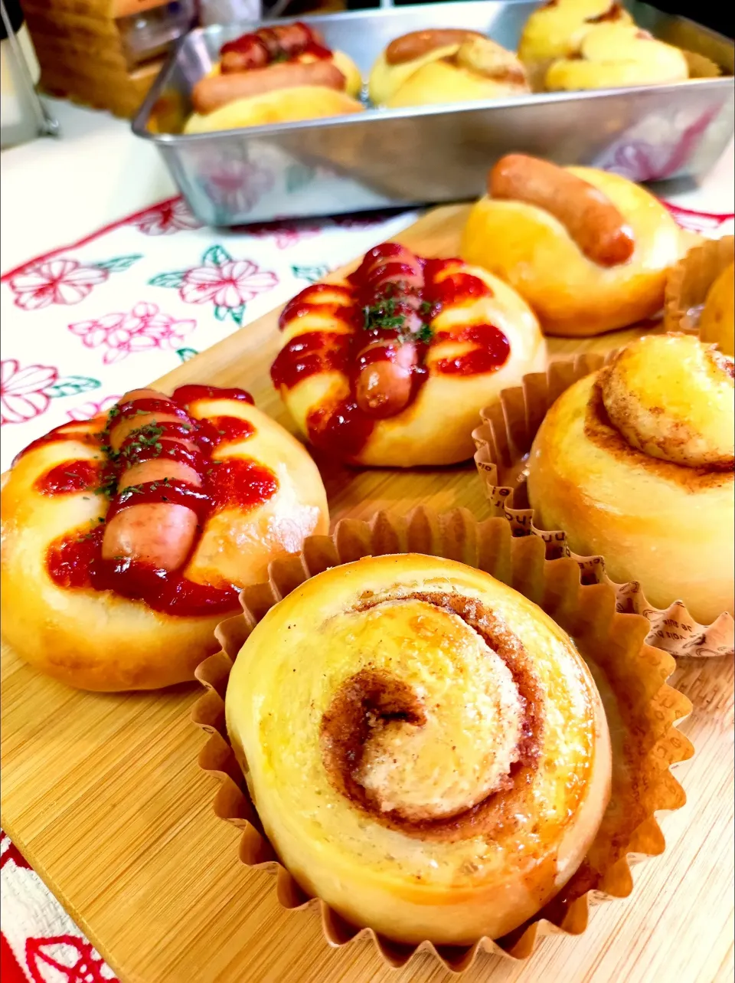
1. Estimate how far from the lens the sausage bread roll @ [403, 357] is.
27.4 cm
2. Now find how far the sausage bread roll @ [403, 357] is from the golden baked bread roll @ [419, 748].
11.9 cm
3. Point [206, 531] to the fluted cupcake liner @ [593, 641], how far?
9.3 cm
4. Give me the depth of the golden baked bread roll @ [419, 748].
18.7 cm
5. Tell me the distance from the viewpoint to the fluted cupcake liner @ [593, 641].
23.7 cm
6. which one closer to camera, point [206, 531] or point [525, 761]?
point [525, 761]
